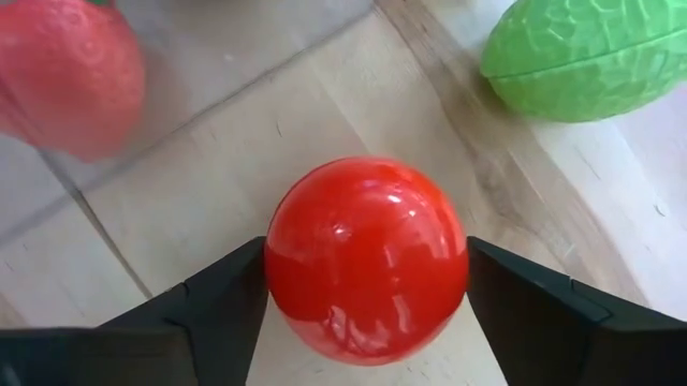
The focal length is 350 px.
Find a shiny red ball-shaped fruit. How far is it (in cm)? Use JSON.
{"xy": [366, 252], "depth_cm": 7.9}
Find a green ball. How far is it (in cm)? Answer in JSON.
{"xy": [585, 57], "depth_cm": 9.2}
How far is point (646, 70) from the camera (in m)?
0.091
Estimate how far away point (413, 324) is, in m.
0.081
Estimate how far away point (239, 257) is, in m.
0.088
